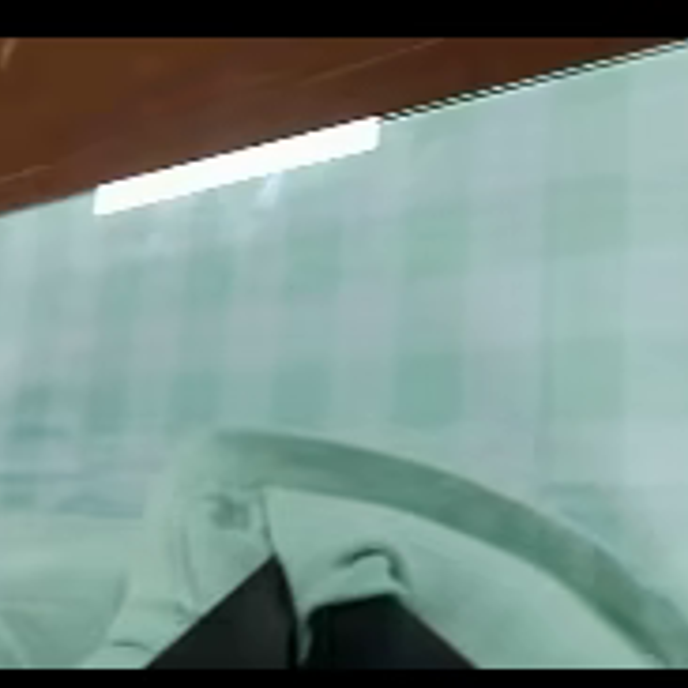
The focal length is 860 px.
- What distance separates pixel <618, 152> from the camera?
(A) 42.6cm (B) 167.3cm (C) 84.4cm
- A
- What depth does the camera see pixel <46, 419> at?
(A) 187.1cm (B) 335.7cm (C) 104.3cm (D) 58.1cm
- D
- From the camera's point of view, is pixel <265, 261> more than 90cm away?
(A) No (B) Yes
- A
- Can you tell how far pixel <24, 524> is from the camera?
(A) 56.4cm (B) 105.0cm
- A
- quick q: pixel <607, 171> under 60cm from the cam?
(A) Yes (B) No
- A
